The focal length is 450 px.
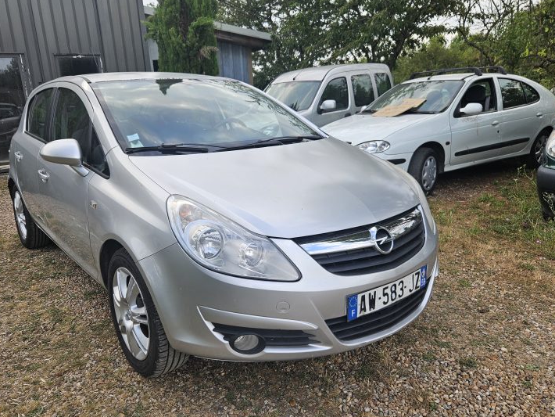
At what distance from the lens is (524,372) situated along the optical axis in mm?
2330

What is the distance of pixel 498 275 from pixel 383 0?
30.2 ft

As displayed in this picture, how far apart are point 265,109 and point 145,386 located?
77.9 inches

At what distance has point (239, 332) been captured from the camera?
186cm

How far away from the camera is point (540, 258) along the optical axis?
3.67 metres

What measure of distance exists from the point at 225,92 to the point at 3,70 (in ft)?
23.0

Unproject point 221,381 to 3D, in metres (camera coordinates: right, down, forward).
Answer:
(-0.28, 0.88, 2.27)

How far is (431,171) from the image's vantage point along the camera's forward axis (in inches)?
220

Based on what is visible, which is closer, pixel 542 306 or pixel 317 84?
pixel 542 306

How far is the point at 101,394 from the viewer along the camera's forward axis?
2.20m

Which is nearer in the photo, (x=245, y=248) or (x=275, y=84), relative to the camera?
(x=245, y=248)

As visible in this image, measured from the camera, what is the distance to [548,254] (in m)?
3.72

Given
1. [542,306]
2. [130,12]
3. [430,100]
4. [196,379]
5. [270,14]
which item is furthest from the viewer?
[270,14]

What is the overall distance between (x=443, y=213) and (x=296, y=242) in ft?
11.4

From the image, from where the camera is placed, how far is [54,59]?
8534mm

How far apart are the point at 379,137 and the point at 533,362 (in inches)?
125

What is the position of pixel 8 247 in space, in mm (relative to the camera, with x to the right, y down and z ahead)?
(-2635, 384, 4319)

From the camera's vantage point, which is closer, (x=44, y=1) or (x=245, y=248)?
(x=245, y=248)

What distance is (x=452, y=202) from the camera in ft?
17.7

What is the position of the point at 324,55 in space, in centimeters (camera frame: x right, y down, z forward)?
(161, -525, 1537)

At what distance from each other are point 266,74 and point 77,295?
16659mm

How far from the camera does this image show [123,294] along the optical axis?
2.28m

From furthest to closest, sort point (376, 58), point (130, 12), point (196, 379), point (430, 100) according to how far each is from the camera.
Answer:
1. point (376, 58)
2. point (130, 12)
3. point (430, 100)
4. point (196, 379)
